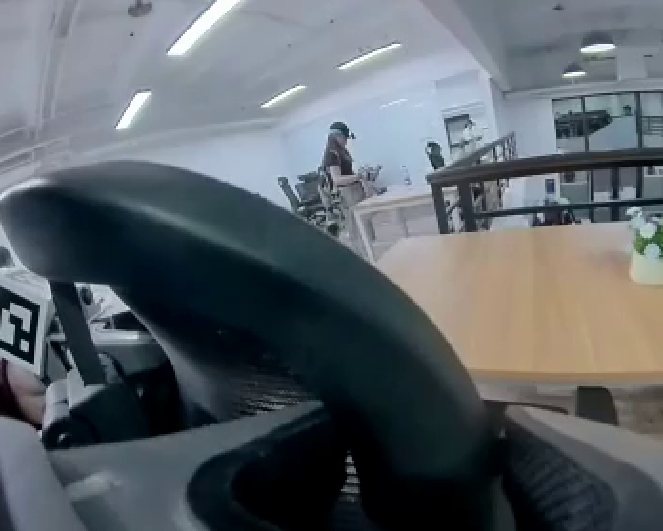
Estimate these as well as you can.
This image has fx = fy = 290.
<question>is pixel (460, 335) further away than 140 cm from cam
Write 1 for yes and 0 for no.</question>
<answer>0</answer>
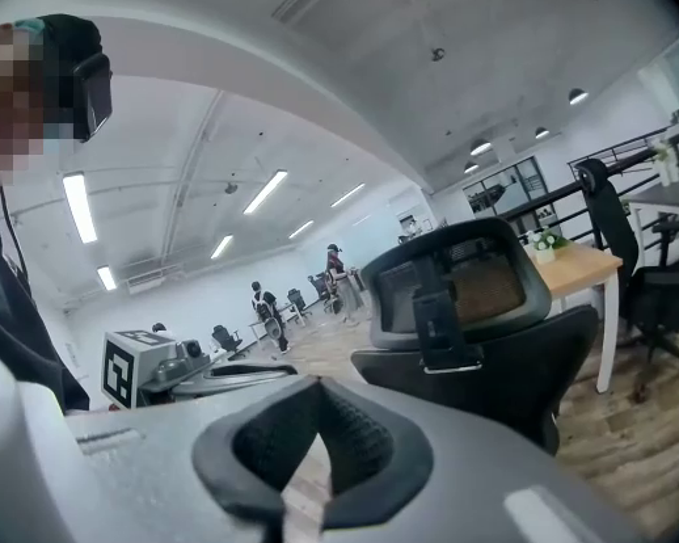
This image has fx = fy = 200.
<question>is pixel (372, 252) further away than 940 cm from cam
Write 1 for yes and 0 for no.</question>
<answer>0</answer>
